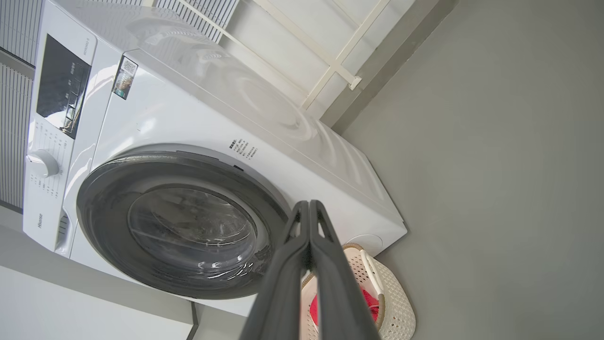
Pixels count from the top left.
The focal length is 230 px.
sensor-to-pixel [124, 94] distance: 36.0 centimeters
range to pixel [519, 161]: 46.1 centimeters
shallower of pixel [173, 48] and pixel [455, 211]: Pixel [173, 48]
pixel [133, 240] vs pixel [150, 156] nearer camera: Pixel [150, 156]
distance camera to pixel [551, 89]: 44.8 centimeters
Distance (pixel [133, 240], pixel [455, 211]): 74.5 centimeters
